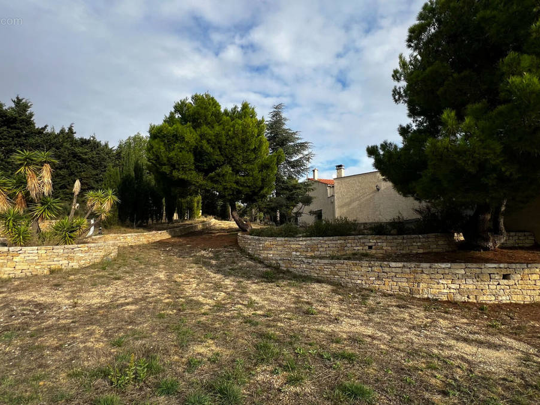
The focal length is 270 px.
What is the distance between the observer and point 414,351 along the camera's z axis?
392cm

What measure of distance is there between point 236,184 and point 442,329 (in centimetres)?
1064

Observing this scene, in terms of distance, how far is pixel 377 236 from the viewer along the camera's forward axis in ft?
29.6

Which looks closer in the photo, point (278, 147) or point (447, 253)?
point (447, 253)

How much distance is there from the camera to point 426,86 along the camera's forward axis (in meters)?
7.01

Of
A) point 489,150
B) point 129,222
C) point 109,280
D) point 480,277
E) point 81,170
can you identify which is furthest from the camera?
point 81,170

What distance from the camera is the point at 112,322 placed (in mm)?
4815

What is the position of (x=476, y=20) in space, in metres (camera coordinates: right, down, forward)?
(4.79, -4.22, 6.19)

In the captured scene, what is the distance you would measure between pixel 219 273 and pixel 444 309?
19.4ft

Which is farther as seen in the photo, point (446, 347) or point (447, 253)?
point (447, 253)

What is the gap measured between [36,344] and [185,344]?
214cm

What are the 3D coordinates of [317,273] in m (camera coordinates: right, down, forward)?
(1.40, 2.04, 7.87)

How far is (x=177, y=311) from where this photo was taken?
5.40 m

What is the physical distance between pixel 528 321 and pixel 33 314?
30.7 ft

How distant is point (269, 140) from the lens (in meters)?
18.6

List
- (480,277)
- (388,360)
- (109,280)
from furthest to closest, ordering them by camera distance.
(109,280) > (480,277) > (388,360)

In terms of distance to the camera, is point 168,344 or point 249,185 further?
point 249,185

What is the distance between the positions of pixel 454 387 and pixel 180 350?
3.38m

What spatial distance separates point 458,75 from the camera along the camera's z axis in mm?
6509

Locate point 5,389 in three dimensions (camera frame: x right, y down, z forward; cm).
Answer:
(-277, 196, 297)

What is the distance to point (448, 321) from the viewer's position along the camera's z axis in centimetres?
511

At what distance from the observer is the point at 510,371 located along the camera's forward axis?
11.2 ft

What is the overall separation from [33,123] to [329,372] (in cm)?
2899
